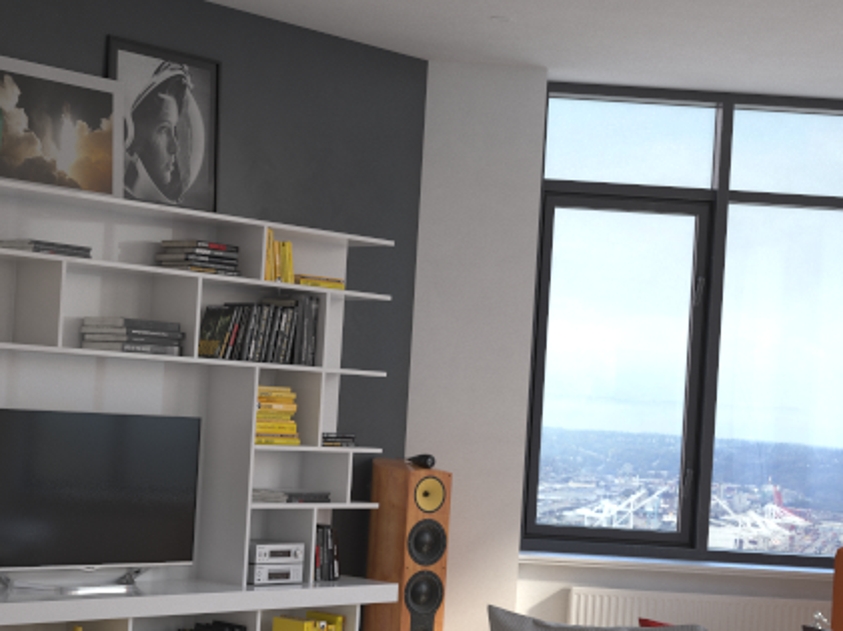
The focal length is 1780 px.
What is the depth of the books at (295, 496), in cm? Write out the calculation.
Endpoints: (251, 495), (330, 497)
Actual size ≈ 35.5 cm
Size in the image = sqrt((330 - 251)^2 + (497 - 495)^2) = 79 px
Depth = focal length * actual size / size in the image = 1780 * 35.5 / 79 = 799.9 cm
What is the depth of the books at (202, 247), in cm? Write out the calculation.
Endpoints: (158, 244), (238, 247)
Actual size ≈ 33.8 cm
Size in the image = sqrt((238 - 158)^2 + (247 - 244)^2) = 80 px
Depth = focal length * actual size / size in the image = 1780 * 33.8 / 80 = 752.0 cm
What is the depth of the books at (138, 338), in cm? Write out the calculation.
Endpoints: (79, 331), (184, 339)
Actual size ≈ 43.1 cm
Size in the image = sqrt((184 - 79)^2 + (339 - 331)^2) = 105 px
Depth = focal length * actual size / size in the image = 1780 * 43.1 / 105 = 730.6 cm
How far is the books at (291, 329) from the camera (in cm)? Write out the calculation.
Endpoints: (299, 293), (299, 364)
Actual size ≈ 31.5 cm
Size in the image = 364 - 293 = 71 px
Depth = focal length * actual size / size in the image = 1780 * 31.5 / 71 = 789.7 cm
